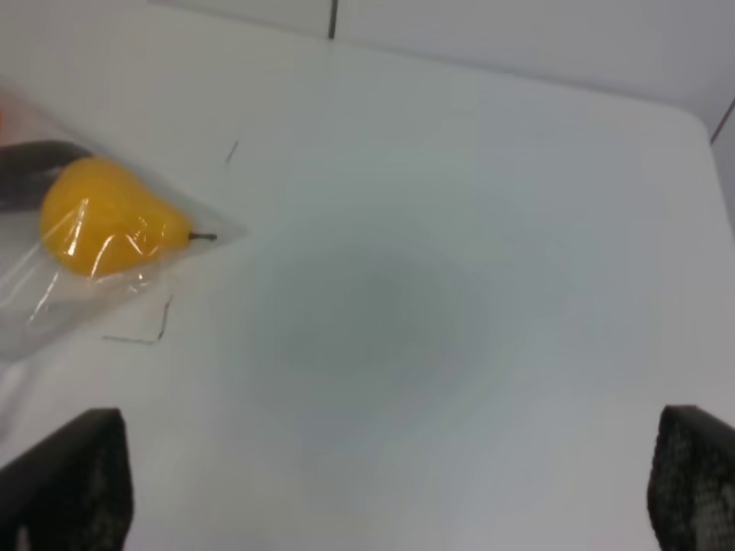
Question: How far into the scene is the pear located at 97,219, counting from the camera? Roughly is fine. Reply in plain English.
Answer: I'd estimate 47 cm.

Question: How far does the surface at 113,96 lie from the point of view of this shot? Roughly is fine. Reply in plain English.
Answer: 59 cm or so.

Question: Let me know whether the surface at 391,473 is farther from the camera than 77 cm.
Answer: no

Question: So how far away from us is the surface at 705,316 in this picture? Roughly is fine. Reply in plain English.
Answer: It's roughly 53 cm from the lens.

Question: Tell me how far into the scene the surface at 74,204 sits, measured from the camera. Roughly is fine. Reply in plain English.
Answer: Depth: 47 cm.

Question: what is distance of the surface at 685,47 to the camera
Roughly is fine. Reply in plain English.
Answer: Roughly 67 cm from the viewpoint.

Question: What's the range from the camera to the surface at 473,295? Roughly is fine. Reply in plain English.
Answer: It's 51 cm away.

